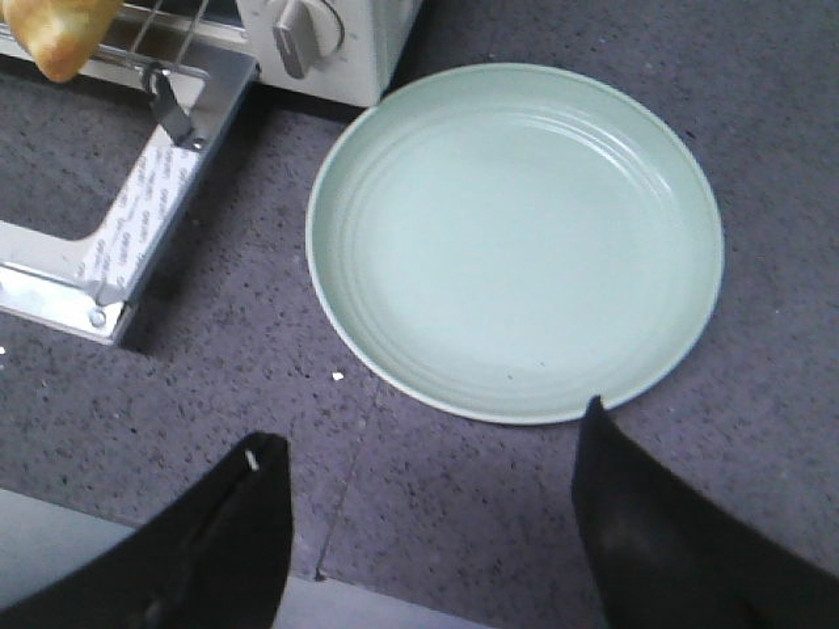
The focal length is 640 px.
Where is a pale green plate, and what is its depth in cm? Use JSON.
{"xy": [514, 232], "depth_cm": 33.7}
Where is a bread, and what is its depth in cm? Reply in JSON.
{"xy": [59, 32], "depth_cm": 27.0}
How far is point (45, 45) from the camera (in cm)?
26.9
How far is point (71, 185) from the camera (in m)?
0.354
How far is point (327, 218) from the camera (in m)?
0.322
